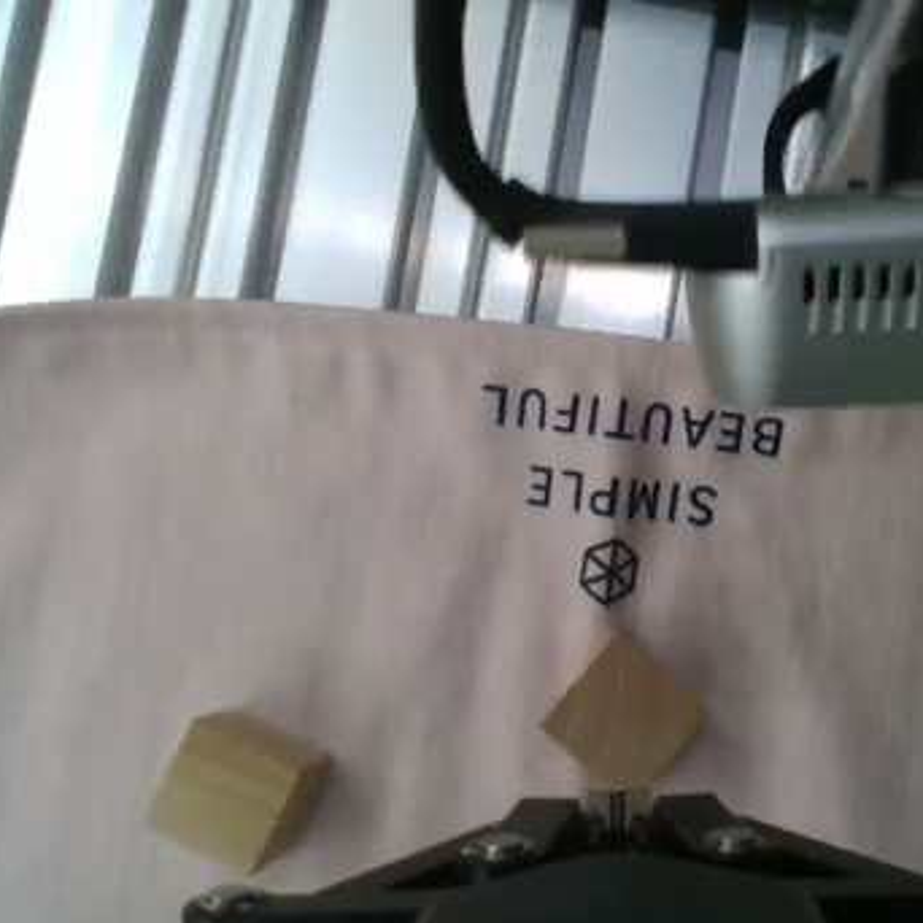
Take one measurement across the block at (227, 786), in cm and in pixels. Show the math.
Real size ≈ 3.6 cm
Opposite edges: (174, 761), (303, 822)
Size in the image = √((303 - 174)² + (822 - 761)²) = 143 px
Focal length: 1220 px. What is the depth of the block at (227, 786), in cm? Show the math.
Distance from the camera = focal length × real size / size in the image = 1220 × 3.6 / 143 = 30.7 cm
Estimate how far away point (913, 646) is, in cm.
32.7
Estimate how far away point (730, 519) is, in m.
0.332
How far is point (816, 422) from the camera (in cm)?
33.0
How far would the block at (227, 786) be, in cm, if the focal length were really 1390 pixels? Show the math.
Distance from the camera = focal length × real size / size in the image = 1390 × 3.6 / 143 = 35.0 cm
